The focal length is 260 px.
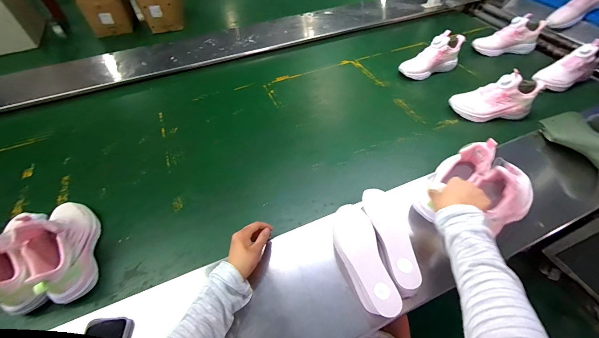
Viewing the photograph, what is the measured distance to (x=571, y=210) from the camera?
698 millimetres

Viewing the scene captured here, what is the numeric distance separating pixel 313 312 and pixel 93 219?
1.777 feet

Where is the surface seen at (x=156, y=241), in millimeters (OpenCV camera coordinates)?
(-326, 164, 605)

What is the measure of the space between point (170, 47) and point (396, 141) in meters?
0.939

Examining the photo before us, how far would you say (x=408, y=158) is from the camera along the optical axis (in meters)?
0.743

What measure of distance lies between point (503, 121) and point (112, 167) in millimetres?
1174

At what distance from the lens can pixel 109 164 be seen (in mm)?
749

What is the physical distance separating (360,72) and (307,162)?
484mm

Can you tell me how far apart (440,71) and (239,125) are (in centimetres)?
76.0

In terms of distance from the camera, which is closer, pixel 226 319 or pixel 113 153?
pixel 226 319

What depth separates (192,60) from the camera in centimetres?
103.6

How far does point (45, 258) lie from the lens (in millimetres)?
519

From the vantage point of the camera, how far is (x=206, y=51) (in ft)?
3.497

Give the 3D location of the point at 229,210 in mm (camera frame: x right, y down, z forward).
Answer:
(-172, 100, 646)

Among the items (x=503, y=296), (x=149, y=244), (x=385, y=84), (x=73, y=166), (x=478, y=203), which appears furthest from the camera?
(x=385, y=84)

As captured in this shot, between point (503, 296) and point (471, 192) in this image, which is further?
point (471, 192)

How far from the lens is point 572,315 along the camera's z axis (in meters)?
1.026

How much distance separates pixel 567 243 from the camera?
1.009 meters

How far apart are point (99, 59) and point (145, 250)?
89.4 cm

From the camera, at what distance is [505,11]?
4.179ft

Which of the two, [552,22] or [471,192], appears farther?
[552,22]

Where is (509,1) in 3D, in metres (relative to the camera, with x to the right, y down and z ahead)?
(1.004, -0.803, 1.252)

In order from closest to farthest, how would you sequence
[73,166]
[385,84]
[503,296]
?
[503,296], [73,166], [385,84]
